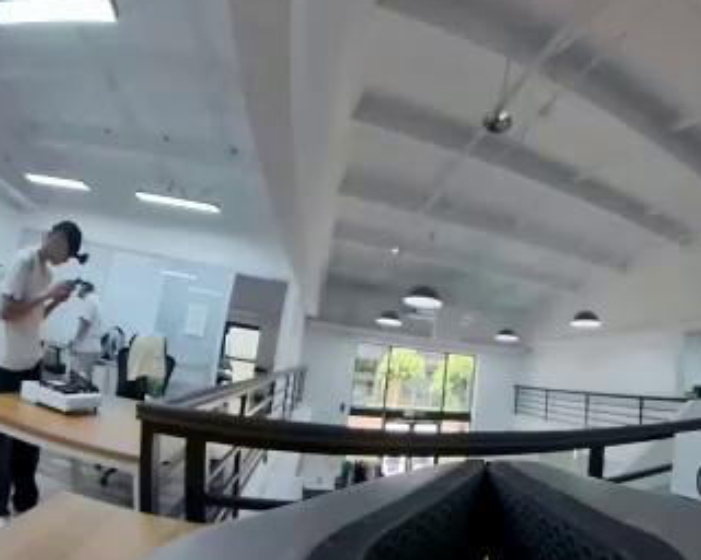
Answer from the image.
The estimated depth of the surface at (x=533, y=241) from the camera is 4.70 metres.
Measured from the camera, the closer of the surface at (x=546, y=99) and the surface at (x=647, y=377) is the surface at (x=546, y=99).
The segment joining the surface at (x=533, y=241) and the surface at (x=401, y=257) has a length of 2.49 metres.
